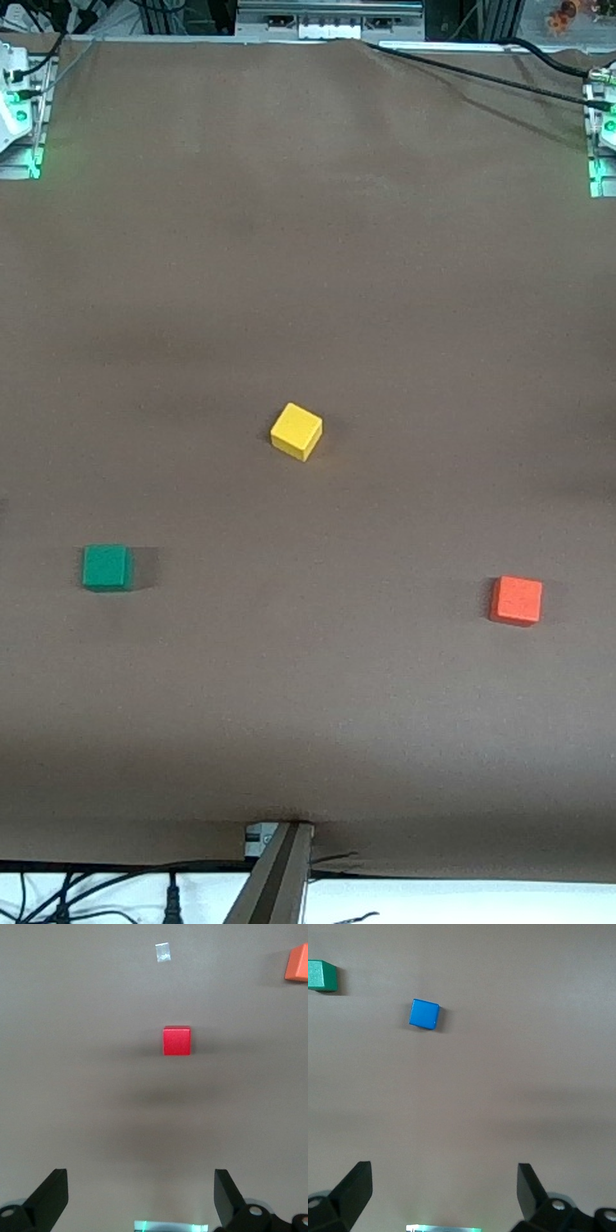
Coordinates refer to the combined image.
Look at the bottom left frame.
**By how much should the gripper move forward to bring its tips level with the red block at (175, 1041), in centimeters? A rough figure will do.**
about 30 cm

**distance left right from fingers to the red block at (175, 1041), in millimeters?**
right 44 mm

